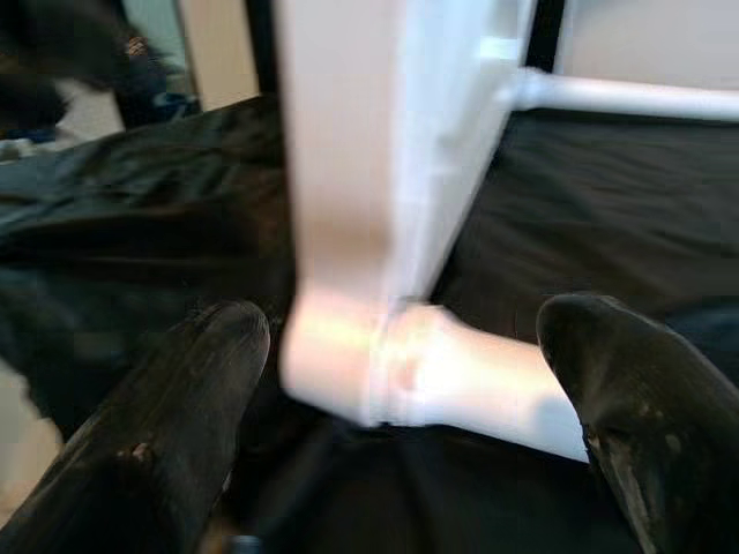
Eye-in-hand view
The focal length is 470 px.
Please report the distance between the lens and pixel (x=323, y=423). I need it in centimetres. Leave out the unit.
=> 18.0
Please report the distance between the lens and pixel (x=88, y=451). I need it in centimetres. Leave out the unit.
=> 5.8
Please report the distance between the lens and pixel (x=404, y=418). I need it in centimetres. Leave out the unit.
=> 17.4
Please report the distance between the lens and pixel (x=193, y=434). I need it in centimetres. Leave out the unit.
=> 6.7
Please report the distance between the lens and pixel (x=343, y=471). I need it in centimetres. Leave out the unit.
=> 16.7
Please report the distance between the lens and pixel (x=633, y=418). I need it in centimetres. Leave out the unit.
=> 6.8
